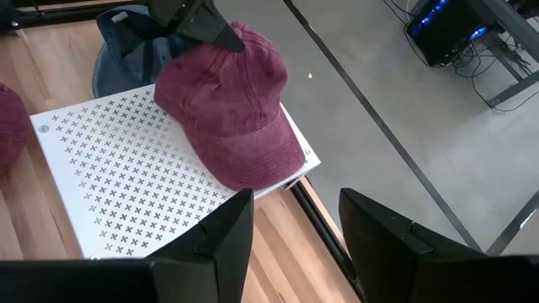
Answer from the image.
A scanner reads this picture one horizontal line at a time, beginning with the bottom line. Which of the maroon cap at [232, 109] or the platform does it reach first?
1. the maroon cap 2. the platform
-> 2
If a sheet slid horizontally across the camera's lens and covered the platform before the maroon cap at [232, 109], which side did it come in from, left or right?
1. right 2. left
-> 2
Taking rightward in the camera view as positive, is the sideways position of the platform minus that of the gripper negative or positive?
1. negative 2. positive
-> 1
